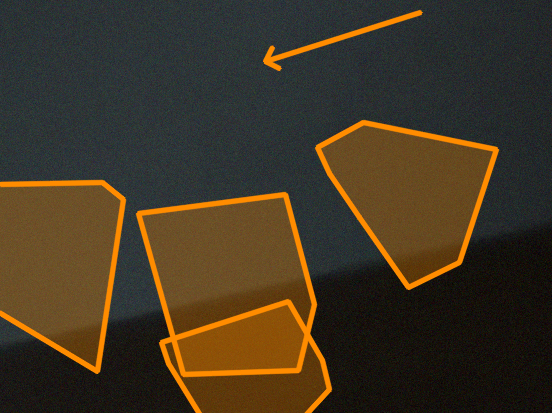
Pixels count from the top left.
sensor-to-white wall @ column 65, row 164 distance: 62 cm
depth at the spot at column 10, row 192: 62 cm
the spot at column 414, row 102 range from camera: 64 cm
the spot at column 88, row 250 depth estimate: 66 cm
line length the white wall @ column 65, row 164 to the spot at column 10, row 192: 6 cm
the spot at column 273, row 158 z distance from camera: 64 cm
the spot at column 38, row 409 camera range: 59 cm
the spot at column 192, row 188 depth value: 64 cm
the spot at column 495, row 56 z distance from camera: 63 cm
